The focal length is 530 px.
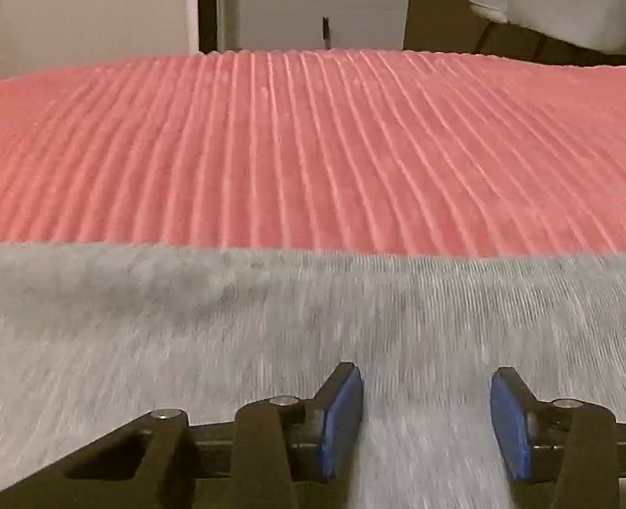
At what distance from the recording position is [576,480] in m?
0.063

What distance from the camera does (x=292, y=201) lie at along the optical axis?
0.245 m

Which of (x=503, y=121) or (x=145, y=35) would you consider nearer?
(x=503, y=121)

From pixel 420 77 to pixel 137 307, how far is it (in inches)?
11.78

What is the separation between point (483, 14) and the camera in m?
1.259

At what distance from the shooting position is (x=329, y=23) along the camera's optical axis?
127.7 centimetres

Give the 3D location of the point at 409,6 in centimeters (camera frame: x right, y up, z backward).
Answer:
(23.9, 67.4, -132.2)

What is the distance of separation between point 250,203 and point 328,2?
116.8 cm

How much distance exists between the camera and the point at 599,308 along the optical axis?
0.525 feet

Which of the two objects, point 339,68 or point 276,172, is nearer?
point 276,172

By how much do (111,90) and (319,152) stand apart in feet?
0.608

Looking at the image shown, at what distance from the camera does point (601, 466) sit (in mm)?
66

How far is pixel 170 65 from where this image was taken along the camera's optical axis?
40.0 centimetres

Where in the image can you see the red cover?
(346, 148)

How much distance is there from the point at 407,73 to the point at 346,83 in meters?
0.057

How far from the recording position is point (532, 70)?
0.416 metres

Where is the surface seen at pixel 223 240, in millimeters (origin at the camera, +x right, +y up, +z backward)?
(-38, 6, -223)

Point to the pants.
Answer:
(130, 342)

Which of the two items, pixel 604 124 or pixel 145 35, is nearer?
pixel 604 124
